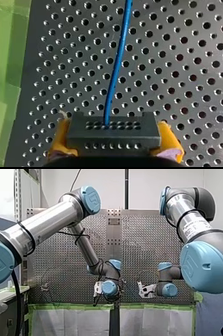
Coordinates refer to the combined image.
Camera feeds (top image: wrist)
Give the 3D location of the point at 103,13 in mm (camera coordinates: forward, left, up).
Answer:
(315, 9, 84)

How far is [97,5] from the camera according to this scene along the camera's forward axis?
31.6 cm

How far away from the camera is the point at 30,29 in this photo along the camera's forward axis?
1.101 ft

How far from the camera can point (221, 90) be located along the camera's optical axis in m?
0.30

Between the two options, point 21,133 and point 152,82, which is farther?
point 21,133

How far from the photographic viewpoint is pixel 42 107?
0.35 m

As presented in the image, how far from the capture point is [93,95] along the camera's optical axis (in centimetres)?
32.7

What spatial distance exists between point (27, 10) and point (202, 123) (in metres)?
0.26

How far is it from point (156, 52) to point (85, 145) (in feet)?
0.69

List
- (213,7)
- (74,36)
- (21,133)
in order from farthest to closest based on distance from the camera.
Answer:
(21,133) → (74,36) → (213,7)

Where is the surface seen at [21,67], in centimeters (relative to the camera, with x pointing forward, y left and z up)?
(34.3, 11.9, 2.1)

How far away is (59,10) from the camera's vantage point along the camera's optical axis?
1.069 ft

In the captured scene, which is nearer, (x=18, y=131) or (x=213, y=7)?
(x=213, y=7)

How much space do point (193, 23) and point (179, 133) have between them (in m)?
0.13

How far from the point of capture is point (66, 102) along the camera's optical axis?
33.5 cm

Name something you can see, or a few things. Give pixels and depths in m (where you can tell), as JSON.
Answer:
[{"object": "blue cable", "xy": [118, 54]}, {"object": "perforated table", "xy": [205, 88], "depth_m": 0.300}, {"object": "dark grey connector", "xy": [114, 137], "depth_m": 0.114}]

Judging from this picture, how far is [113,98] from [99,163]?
243 millimetres

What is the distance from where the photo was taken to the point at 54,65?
33.4 cm
